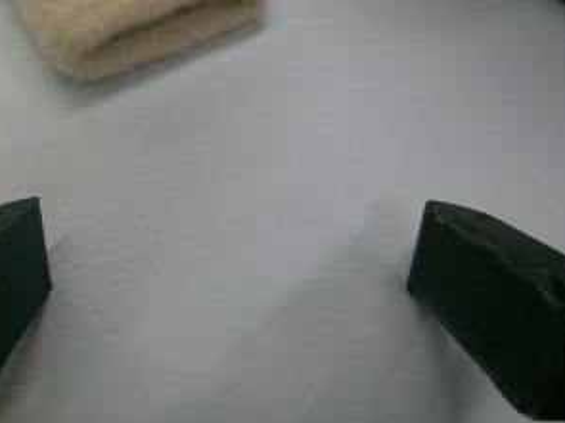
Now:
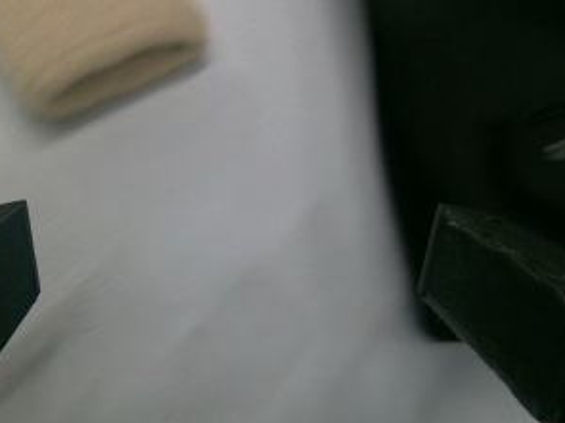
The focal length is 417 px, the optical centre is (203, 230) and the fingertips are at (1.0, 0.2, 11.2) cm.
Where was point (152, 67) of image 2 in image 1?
[202, 25]
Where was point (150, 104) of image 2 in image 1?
[197, 69]
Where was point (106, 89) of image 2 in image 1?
[146, 48]
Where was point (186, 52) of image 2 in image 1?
[244, 8]
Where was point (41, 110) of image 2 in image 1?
[70, 69]
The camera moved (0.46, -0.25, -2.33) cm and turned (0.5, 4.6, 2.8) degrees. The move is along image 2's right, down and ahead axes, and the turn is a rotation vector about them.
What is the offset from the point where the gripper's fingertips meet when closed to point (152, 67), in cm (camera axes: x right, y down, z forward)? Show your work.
In image 1: (202, 25)
Lens distortion: small
With the camera's turn undone = (202, 25) rotated by (-0.5, -4.6, -2.8) degrees = (159, 30)
Parallax in y = 30 - 67 = -37 px
Pixels from centre = 30 - 230 = -200 px
Depth = (focal length · move down - pixels from centre · move ahead) / parallax = (417 · (-0.25) - (-200) · (-2.33)) / (-37) = (-104.25 - 466) / (-37) = -570.25 / (-37) = 15.4 cm
Right of the camera = (x - centre x) · depth / focal length = (152 - 203) · 15.4 / 417 = -1.9 cm
Down from the camera = (y - centre y) · depth / focal length = (67 - 230) · 15.4 / 417 = -6.0 cm
From the fingertips = (right, down, depth) - fingertips = (-1.9, -6.0, 15.4) - (1.0, 0.2, 11.2) = (-2.9, -6.2, 4.2) cm
Between the fingers? no
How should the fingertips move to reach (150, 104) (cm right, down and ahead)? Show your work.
In image 1: (197, 69)
Lens distortion: small
With the camera's turn undone = (197, 69) rotated by (-0.5, -4.6, -2.8) degrees = (156, 74)
Parallax in y = 74 - 104 = -30 px
Pixels from centre = 74 - 230 = -156 px
Depth = (focal length · move down - pixels from centre · move ahead) / parallax = (417 · (-0.25) - (-156) · (-2.33)) / (-30) = (-104.25 - 363.48) / (-30) = -467.73 / (-30) = 15.6 cm
Right of the camera = (x - centre x) · depth / focal length = (150 - 203) · 15.6 / 417 = -2.0 cm
Down from the camera = (y - centre y) · depth / focal length = (104 - 230) · 15.6 / 417 = -4.7 cm
From the fingertips = (right, down, depth) - fingertips = (-2.0, -4.7, 15.6) - (1.0, 0.2, 11.2) = (-3.0, -4.9, 4.4) cm
Between the fingers? no
